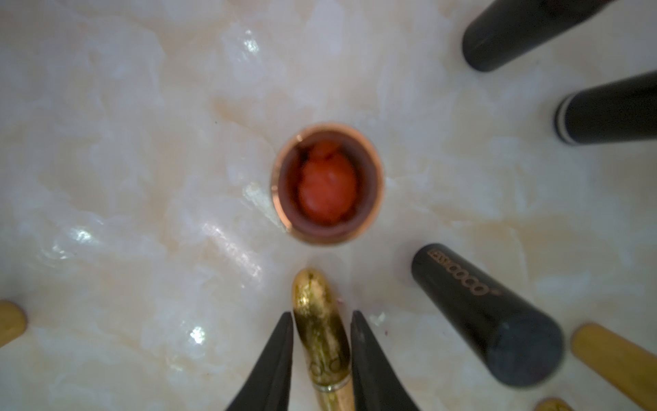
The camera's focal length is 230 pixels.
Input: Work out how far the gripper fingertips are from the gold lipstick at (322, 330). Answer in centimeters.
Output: 0.9 centimeters
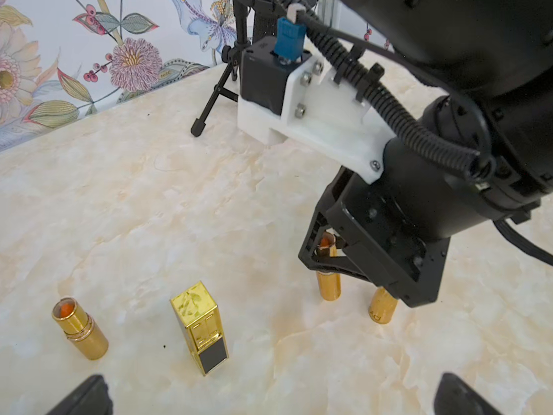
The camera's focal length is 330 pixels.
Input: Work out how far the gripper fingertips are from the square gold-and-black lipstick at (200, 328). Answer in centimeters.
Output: 13.0 centimeters
